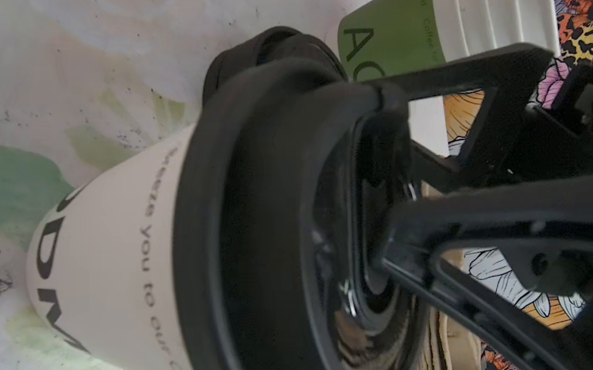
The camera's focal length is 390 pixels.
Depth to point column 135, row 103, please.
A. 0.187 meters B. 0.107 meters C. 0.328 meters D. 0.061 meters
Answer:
A.
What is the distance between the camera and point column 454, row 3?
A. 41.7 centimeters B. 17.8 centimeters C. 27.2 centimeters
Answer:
C.
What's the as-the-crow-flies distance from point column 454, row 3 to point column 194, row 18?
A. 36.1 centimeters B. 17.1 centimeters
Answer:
B.
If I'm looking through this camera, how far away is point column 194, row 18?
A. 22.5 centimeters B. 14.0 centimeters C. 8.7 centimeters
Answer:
A.
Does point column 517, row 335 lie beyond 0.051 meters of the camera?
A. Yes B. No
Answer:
A.
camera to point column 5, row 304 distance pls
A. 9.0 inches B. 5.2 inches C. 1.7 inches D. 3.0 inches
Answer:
B.
